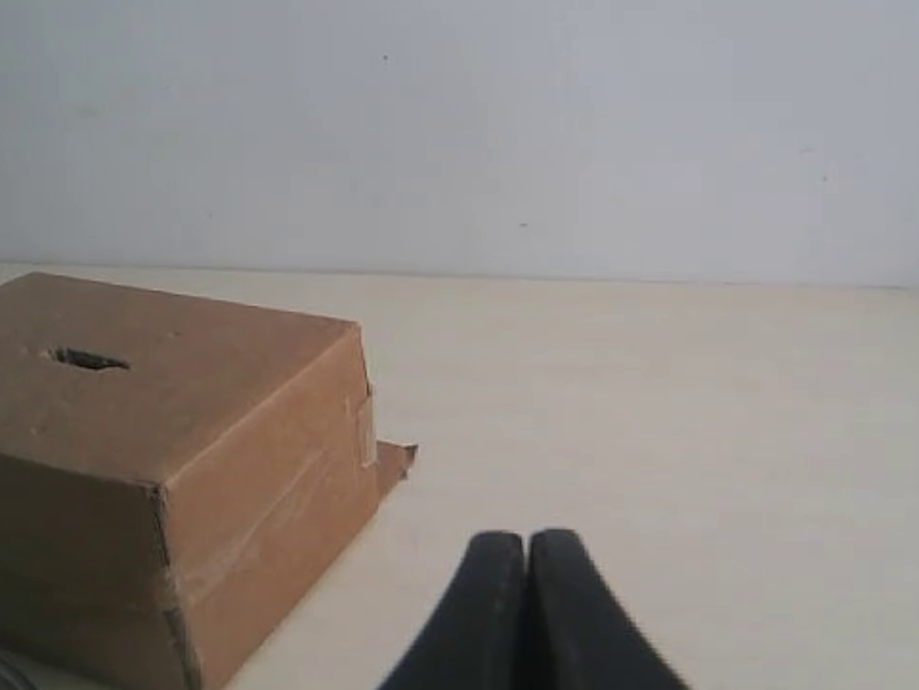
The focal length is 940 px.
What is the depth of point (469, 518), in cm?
44.6
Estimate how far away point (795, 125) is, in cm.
61.0
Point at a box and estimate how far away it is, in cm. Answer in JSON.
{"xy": [142, 467], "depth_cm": 31.0}
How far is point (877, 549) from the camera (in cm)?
41.7
